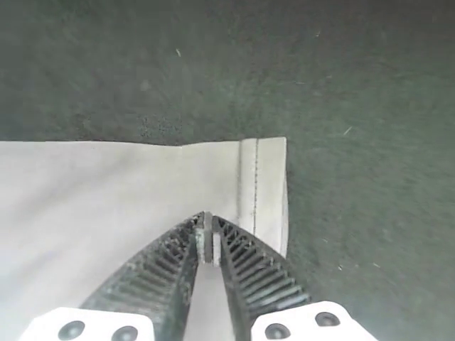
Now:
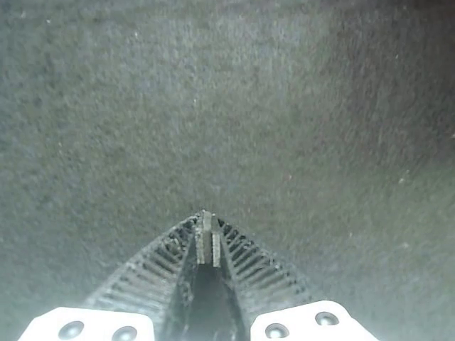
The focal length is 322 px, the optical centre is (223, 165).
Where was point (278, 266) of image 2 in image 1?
moved
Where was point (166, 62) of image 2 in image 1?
out of view
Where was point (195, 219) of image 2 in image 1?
moved
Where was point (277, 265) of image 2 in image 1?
moved
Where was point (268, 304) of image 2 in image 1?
moved
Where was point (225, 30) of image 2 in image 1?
out of view
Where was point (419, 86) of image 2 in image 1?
out of view
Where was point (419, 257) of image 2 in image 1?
out of view
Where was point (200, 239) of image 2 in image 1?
moved
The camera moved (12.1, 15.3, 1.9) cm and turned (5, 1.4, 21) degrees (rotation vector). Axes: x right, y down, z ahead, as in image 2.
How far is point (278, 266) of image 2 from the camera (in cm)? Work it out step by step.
Match in image 1: it moved, so can't triangulate
Depth by eye ≈ 9.6 cm
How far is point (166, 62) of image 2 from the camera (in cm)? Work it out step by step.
Match in image 1: out of view, so can't triangulate
Depth by eye ≈ 13.8 cm
